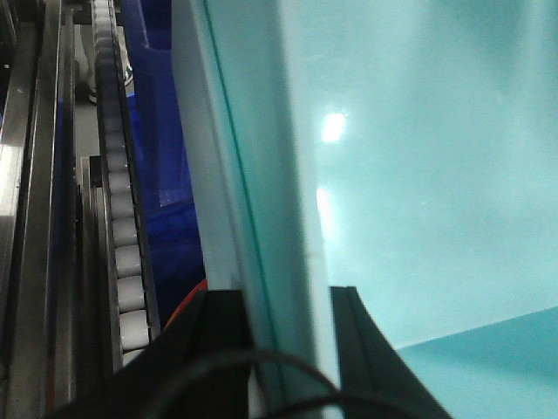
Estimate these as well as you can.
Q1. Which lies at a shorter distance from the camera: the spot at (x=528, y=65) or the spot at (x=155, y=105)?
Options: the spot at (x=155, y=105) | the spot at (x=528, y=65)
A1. the spot at (x=528, y=65)

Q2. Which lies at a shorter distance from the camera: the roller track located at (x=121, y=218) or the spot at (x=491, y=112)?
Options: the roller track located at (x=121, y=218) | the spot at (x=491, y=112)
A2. the spot at (x=491, y=112)

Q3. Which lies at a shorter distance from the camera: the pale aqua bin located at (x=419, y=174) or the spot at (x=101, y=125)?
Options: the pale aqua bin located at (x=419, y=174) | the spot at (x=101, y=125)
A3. the pale aqua bin located at (x=419, y=174)

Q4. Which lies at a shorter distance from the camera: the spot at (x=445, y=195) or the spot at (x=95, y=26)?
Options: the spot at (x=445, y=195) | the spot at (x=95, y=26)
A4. the spot at (x=445, y=195)

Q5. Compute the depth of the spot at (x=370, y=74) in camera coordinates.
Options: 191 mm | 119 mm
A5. 191 mm

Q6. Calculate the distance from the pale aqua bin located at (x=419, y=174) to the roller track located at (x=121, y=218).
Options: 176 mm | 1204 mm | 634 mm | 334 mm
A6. 334 mm

